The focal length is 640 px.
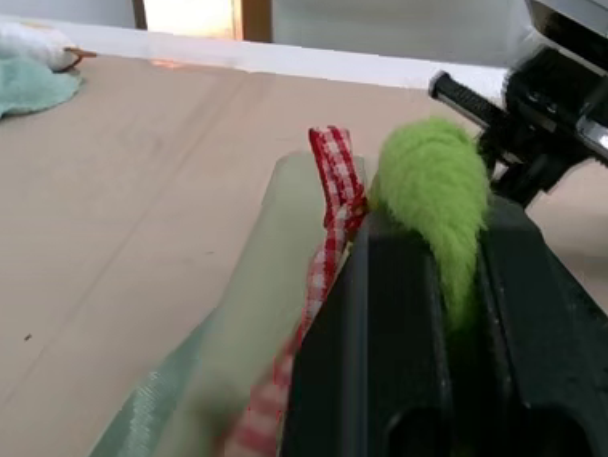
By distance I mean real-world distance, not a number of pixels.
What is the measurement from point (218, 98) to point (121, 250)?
23.5 centimetres

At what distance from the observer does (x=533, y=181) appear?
0.267m

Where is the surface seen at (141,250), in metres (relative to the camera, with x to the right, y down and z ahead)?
(-0.105, 0.014, 0.431)

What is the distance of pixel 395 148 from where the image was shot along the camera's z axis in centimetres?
8.4

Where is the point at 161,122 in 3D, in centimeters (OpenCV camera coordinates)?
(-12.7, -9.6, 57.9)

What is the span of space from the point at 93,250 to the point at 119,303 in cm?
5.8

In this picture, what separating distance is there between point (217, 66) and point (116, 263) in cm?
32.2

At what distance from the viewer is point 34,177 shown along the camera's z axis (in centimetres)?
50.8

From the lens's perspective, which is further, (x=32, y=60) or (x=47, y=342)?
(x=32, y=60)

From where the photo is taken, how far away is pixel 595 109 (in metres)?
0.249

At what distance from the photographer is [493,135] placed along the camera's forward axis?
276 millimetres

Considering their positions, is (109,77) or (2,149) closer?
(2,149)

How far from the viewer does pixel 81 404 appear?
1.091 ft

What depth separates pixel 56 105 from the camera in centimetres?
61.0

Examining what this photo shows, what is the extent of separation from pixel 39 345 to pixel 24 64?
0.352 metres

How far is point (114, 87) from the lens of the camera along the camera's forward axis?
2.104 feet

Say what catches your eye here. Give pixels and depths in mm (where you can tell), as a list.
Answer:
- red checked ribbon [331,180]
- plush [435,202]: 74 mm

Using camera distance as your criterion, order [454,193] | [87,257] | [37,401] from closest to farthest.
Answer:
[454,193], [37,401], [87,257]
